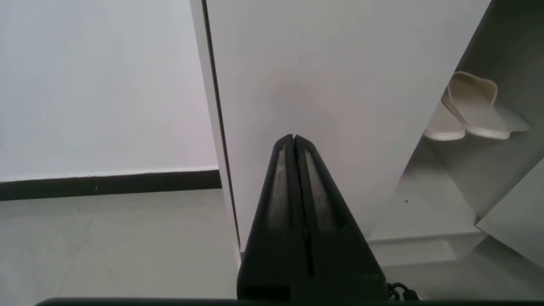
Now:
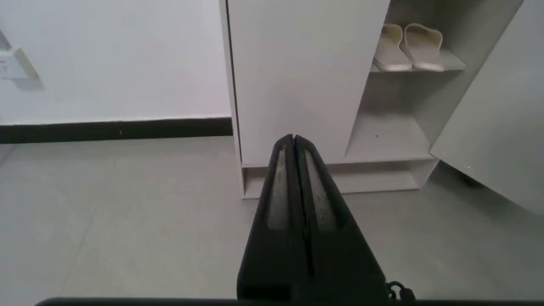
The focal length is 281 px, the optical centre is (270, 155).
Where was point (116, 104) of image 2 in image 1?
[88, 158]
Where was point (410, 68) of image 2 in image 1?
[463, 136]
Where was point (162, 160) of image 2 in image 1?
[144, 222]
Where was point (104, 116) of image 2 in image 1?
[75, 171]
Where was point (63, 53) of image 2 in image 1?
[15, 104]
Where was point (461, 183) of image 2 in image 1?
[507, 250]
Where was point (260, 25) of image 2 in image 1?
[257, 104]
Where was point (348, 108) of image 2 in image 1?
[379, 190]
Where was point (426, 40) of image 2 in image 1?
[472, 89]
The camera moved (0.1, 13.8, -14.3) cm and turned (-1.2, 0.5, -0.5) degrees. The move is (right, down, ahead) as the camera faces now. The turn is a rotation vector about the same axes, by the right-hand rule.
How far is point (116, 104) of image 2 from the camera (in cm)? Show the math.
Match in image 1: (88, 158)
Lens distortion: small
Without the rotation = (88, 158) rotated by (1.2, -0.5, 0.5) degrees = (84, 151)
Shift in y = 151 - 104 = 47 px
Pixels from centre = 151 - 155 = -4 px
Depth = (focal length × move down - pixels from centre × move ahead) / shift = (281 × 13.8 - (-4) × (-14.3)) / 47 = (3877.8 - 57.2) / 47 = 3820.6 / 47 = 81.3 cm
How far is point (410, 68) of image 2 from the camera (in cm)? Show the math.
Match in image 1: (463, 136)
Lens distortion: small
Without the rotation = (463, 136) rotated by (1.2, -0.5, 0.5) degrees = (460, 132)
Shift in y = 132 - 68 = 64 px
Pixels from centre = 132 - 155 = -23 px
Depth = (focal length × move down - pixels from centre × move ahead) / shift = (281 × 13.8 - (-23) × (-14.3)) / 64 = (3877.8 - 328.9) / 64 = 3548.9 / 64 = 55.5 cm
